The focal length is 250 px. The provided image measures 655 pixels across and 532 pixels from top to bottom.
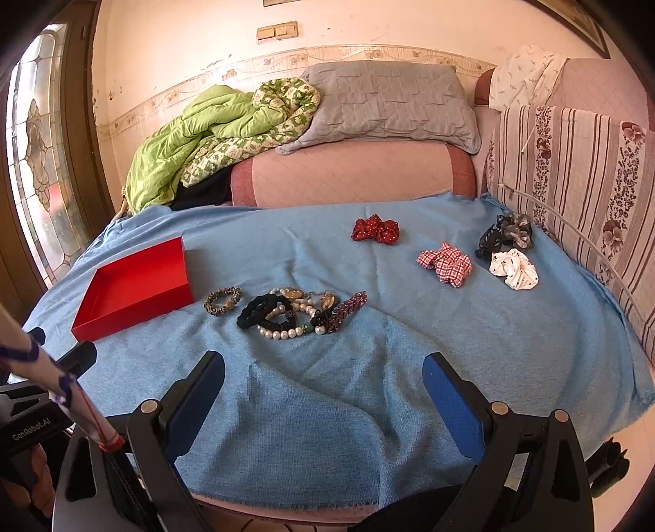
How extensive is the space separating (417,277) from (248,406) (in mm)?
287

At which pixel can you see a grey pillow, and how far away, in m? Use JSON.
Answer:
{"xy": [389, 102], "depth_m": 0.620}

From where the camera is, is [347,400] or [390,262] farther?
[390,262]

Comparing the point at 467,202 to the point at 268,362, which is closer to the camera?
the point at 268,362

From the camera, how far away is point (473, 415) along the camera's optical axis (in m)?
0.062

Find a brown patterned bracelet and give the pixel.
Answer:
(223, 301)

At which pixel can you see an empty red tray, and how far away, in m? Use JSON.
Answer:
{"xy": [123, 311], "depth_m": 0.287}

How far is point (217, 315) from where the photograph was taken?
0.318 meters

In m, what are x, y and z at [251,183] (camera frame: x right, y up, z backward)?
(-0.226, 0.312, -0.725)

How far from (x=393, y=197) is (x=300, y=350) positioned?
0.604 metres

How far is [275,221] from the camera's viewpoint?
0.609 meters

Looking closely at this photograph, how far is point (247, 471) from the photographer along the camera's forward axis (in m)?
0.153

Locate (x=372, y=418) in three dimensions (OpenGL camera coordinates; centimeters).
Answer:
(3.8, -10.5, -17.1)

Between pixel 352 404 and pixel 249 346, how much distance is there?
12.2 cm

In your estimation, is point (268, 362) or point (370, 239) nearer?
point (268, 362)

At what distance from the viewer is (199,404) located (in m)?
0.078

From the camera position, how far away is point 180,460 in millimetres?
153

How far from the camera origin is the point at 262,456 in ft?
0.540

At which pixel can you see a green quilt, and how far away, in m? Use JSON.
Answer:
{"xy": [213, 135], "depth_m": 0.730}

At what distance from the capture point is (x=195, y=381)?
0.263 feet

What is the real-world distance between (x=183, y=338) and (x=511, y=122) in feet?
2.889
